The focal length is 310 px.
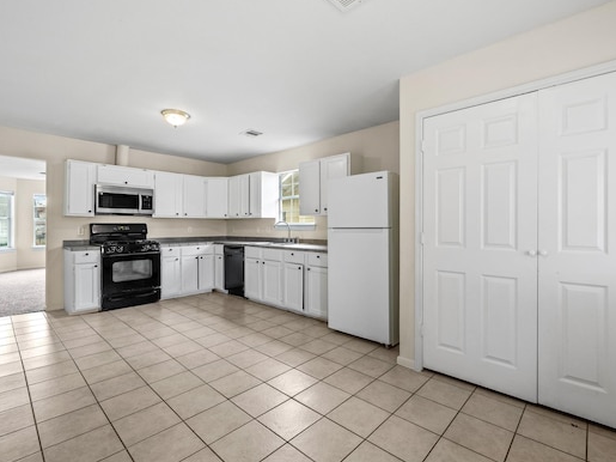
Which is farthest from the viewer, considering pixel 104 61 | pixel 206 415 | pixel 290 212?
pixel 290 212

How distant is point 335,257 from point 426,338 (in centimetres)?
134

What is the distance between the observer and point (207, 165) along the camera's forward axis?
658 centimetres

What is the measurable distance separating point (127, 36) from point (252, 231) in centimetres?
417

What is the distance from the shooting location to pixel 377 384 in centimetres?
243

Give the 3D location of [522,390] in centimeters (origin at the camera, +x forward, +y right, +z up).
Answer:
(213, 154, -115)

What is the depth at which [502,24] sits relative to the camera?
2.02m

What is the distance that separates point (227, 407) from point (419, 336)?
163 centimetres

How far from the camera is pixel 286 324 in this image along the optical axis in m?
3.97

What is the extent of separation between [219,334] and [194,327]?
1.54ft

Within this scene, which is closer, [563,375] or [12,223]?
[563,375]

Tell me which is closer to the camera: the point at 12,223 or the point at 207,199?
the point at 207,199

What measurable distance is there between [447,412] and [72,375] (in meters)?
3.01

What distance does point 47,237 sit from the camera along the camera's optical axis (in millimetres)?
4716

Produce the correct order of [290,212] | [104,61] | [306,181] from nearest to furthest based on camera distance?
[104,61] → [306,181] → [290,212]

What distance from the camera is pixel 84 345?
3370 mm

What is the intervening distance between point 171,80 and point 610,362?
13.2 ft

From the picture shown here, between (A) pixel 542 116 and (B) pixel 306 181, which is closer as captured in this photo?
(A) pixel 542 116

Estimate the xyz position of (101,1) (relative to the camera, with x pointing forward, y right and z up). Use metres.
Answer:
(1.94, -1.26, 1.41)

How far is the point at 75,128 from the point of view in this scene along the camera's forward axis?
176 inches

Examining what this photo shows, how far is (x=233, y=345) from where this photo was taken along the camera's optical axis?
3.29m

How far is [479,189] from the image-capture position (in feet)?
7.53

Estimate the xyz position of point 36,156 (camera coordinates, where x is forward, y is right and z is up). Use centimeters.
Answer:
(468, -394, 109)
